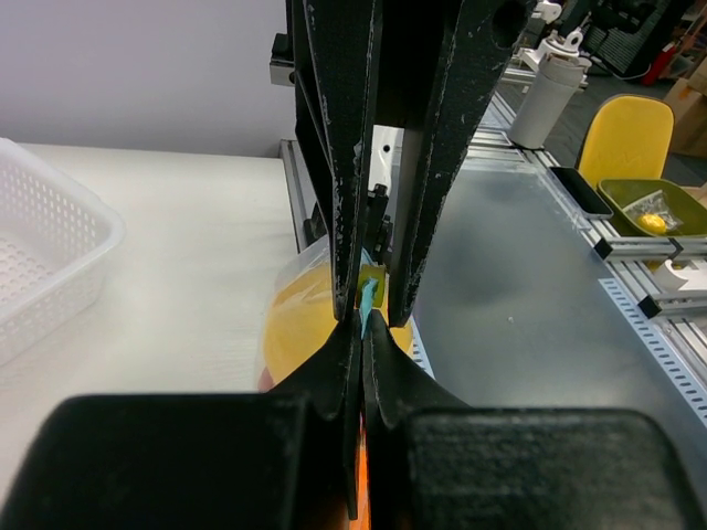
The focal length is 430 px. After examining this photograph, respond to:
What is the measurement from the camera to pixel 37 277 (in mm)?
464

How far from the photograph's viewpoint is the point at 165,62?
0.614 m

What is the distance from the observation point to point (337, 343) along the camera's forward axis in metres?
0.108

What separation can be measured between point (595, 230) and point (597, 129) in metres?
0.805

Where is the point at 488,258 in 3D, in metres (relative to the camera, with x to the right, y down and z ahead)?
(0.201, -0.011, 0.669)

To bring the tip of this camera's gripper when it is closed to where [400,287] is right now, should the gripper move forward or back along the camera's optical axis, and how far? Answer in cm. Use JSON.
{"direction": "back", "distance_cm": 2.9}

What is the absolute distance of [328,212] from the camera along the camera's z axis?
0.137m

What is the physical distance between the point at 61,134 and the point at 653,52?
473.9 centimetres

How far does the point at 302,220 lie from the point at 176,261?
18.3cm

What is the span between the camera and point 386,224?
18.58 inches

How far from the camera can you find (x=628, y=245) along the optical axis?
0.738 m

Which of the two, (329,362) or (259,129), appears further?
(259,129)

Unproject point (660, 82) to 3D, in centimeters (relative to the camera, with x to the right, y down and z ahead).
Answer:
(290.0, -176.9, 411.0)

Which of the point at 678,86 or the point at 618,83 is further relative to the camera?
the point at 618,83

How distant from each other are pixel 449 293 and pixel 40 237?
0.500 metres

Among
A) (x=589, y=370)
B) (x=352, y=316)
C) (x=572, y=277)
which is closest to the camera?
(x=352, y=316)

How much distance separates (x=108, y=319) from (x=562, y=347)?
21.93 inches

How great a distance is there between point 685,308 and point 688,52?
14.293 feet

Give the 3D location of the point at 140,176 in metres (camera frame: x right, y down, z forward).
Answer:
(-0.314, -0.129, 0.616)

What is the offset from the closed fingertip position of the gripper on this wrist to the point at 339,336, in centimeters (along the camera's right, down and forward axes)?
(-0.6, 0.0, -3.5)

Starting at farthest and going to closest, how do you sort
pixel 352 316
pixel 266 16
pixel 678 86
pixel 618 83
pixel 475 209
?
pixel 618 83
pixel 678 86
pixel 475 209
pixel 266 16
pixel 352 316

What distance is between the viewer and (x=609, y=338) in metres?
0.610

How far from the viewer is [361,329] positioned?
122 millimetres

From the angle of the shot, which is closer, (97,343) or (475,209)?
(97,343)

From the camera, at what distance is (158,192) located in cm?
60.1

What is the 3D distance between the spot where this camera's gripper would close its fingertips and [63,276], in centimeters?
32.9

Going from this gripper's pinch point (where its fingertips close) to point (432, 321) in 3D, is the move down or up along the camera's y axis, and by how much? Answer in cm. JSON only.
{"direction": "down", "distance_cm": 5.3}
